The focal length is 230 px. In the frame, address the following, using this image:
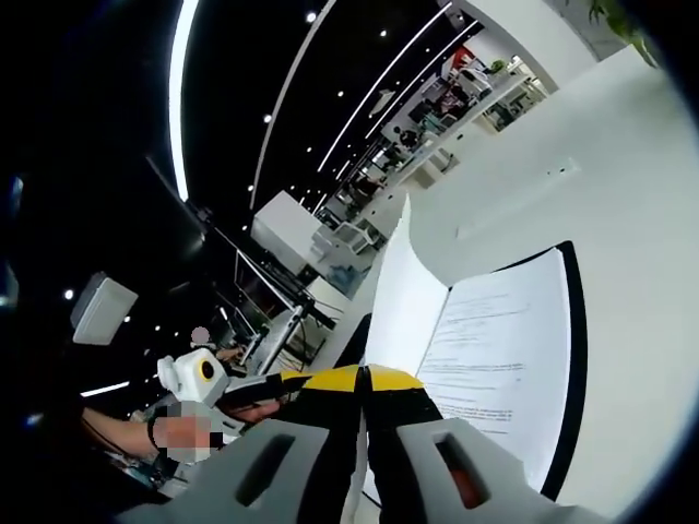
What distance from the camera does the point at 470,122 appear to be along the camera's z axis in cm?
167.3

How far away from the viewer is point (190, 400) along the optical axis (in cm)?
18.1

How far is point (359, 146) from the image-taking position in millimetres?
5337

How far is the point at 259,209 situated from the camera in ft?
15.415

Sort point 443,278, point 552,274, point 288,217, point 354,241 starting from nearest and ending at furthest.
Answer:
point 552,274 → point 443,278 → point 354,241 → point 288,217

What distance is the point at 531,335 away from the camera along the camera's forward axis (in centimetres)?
16.5

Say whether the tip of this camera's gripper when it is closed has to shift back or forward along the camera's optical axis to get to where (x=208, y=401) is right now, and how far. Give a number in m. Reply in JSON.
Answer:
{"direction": "forward", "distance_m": 0.063}

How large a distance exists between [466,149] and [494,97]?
28.13 inches

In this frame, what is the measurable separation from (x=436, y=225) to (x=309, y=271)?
13.641 feet

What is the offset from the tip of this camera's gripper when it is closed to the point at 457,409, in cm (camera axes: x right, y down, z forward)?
(8.9, 7.4, 4.9)

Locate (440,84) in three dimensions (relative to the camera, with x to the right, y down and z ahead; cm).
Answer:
(168.1, -376.5, 344.3)

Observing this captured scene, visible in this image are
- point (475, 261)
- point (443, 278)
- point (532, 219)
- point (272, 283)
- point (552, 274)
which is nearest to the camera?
point (552, 274)

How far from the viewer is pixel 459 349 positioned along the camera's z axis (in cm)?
23.2

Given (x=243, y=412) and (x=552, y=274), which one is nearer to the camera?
(x=552, y=274)

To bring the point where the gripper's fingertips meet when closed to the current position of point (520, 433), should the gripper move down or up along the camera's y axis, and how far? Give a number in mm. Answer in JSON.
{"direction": "down", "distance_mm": 63}

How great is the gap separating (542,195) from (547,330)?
0.813 ft

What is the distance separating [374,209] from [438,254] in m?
2.649

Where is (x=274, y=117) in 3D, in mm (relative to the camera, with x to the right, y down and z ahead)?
(-1172, -2072, 2558)

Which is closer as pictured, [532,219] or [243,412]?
[243,412]

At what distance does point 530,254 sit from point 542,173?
0.697 feet

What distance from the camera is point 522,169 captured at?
37.7 cm

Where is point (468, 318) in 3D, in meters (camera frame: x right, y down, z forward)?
(0.133, 0.063, 0.255)

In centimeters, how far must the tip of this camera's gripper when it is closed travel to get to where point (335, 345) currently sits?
50.3

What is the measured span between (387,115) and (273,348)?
20.420 ft

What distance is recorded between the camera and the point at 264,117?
2.487 m

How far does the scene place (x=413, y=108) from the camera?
4634mm

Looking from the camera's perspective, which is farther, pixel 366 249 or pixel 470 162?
pixel 366 249
